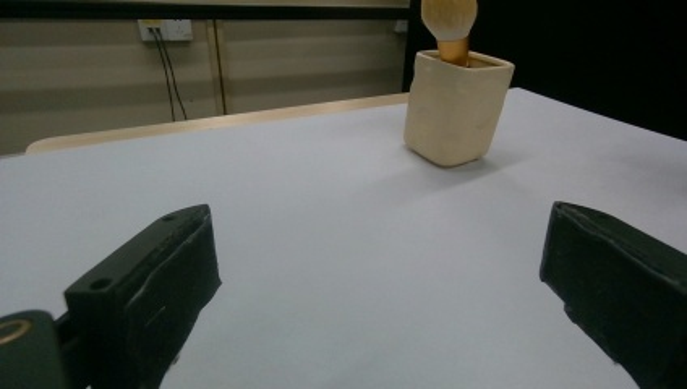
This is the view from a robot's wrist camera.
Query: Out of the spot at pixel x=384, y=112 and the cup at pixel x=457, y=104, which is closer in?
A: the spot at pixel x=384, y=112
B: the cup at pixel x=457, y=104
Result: B
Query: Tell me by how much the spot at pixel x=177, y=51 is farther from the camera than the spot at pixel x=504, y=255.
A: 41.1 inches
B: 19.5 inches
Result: A
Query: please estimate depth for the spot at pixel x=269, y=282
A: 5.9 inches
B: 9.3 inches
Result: B
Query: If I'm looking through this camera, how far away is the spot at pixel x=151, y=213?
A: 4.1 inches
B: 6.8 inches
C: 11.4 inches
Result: C
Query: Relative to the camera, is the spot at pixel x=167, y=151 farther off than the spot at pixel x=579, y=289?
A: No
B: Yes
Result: B
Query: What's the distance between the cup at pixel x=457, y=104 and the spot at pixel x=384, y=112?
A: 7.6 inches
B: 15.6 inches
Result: A
